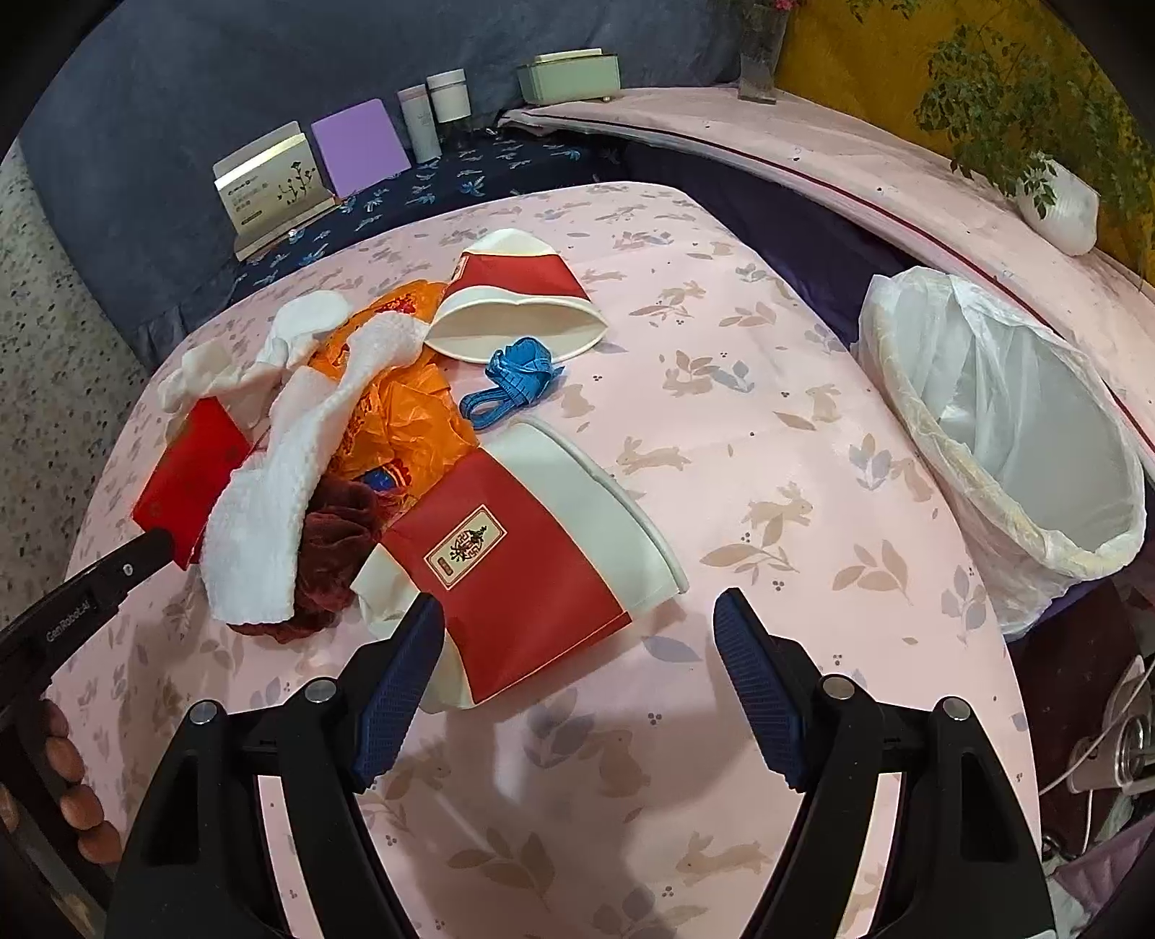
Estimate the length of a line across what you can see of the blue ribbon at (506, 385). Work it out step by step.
Actual size ≈ 2.8 cm
Edges: (486, 365), (528, 407)
Apparent size = √((528 − 486)² + (407 − 365)²) = 59 px
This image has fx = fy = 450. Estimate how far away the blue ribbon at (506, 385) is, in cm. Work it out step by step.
Depth = focal length × actual size / apparent size = 450 × 2.8 / 59 = 21.4 cm
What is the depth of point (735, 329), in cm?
22.7
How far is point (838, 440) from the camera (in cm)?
17.6
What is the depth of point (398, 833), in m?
0.109
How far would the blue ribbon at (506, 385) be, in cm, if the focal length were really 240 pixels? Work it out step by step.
Depth = focal length × actual size / apparent size = 240 × 2.8 / 59 = 11.4 cm
